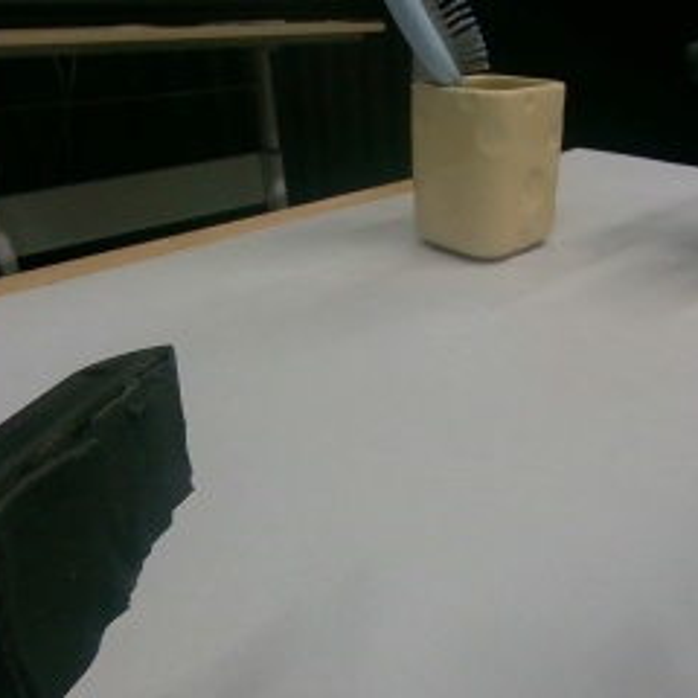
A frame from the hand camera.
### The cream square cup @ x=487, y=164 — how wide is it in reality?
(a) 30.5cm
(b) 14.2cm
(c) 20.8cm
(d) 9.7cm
d

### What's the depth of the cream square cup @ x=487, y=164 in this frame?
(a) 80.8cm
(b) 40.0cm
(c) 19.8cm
b

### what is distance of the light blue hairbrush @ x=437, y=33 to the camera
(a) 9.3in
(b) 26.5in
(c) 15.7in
c

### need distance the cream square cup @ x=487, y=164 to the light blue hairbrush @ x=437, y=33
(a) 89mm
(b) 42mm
a

